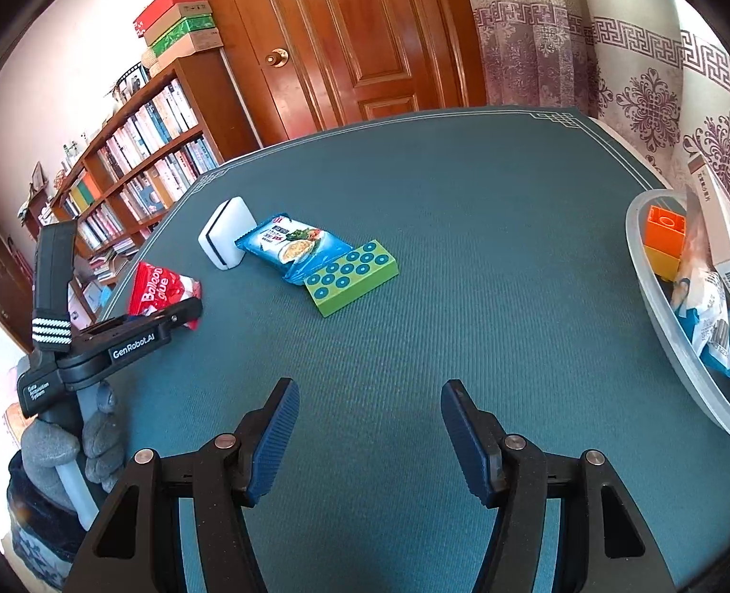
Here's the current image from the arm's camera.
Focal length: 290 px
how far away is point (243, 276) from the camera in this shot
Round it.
~0.25 m

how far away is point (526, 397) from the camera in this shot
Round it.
~0.13 m

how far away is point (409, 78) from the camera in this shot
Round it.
~0.73 m

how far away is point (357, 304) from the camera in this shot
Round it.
~0.19 m

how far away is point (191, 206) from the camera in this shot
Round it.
~0.43 m

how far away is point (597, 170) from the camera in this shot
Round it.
~0.22 m

